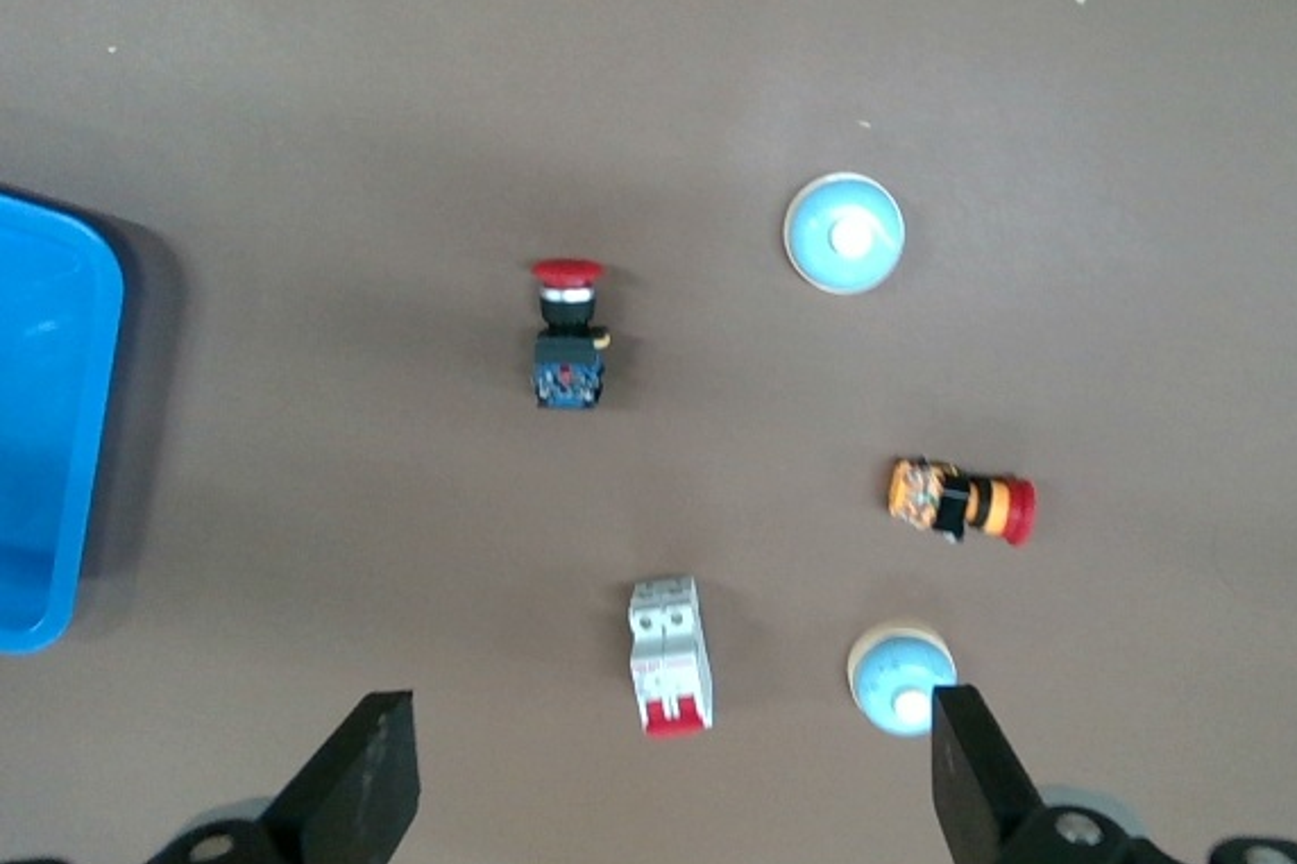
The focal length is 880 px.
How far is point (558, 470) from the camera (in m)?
0.513
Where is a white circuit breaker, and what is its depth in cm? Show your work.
Pixel: (667, 658)
Edges: (655, 579), (680, 733)
Apparent span = √((680 − 655)² + (733 − 579)²) = 156 px
Actual span ≈ 8.8 cm
Depth = focal length × actual span ÷ apparent span = 880 × 8.8 ÷ 156 = 49.6 cm
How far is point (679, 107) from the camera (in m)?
0.470
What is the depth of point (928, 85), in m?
0.466
